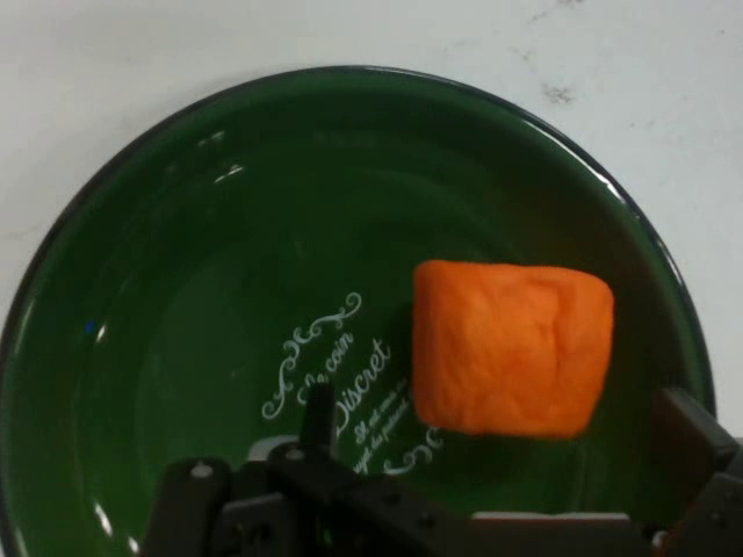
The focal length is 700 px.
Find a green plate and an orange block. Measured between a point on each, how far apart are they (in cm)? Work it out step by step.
Green plate: pixel (228, 269), depth ≈ 25.6 cm
Orange block: pixel (512, 339), depth ≈ 19.7 cm
Difference in the image plane ≈ 9.4 cm
Depth difference = 25.6 - 19.7 = 5.9 cm
Total distance = √(difference in the image plane² + depth difference²) = √(9.4² + 5.9²) = 11.1 cm
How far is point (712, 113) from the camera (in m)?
0.27
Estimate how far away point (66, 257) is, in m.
0.23
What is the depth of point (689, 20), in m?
0.28
